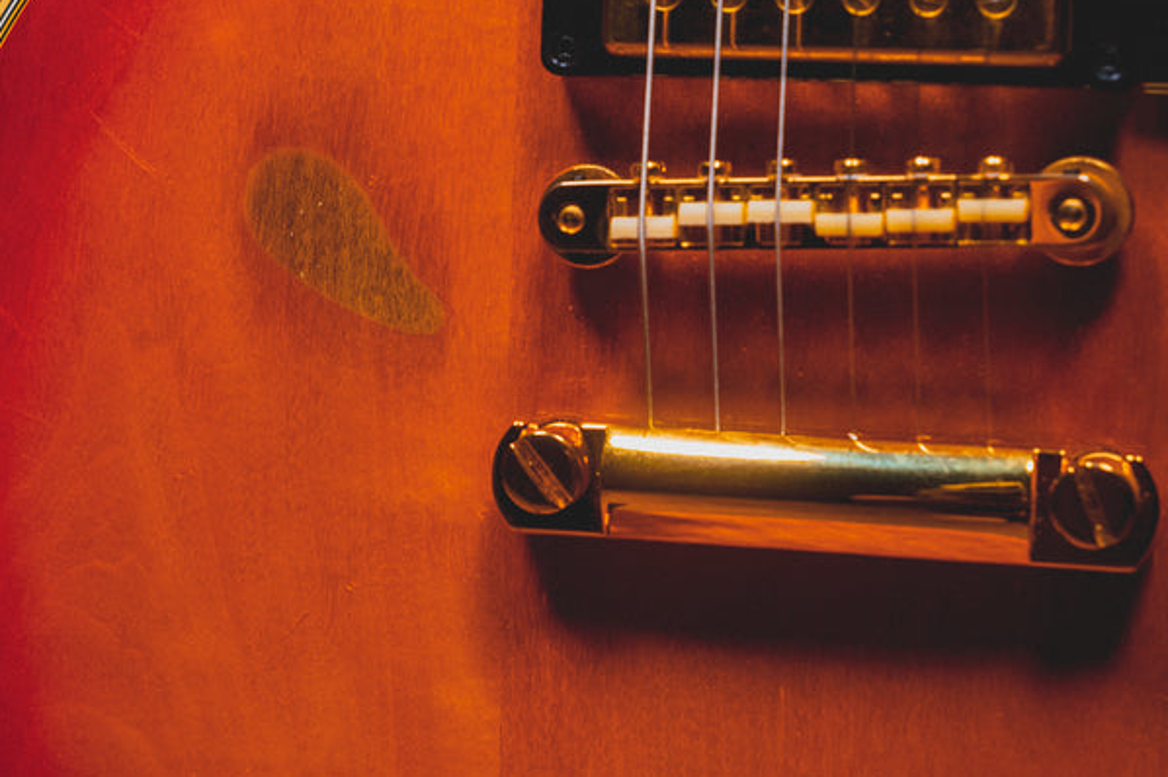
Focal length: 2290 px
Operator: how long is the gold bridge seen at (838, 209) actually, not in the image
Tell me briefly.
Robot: The object referred to as the gold bridge seen at (838, 209) is roughly 0.086 meters long.
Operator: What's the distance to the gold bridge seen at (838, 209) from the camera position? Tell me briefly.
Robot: In this image, the depth of the gold bridge seen at (838, 209) is roughly 0.337 meters.
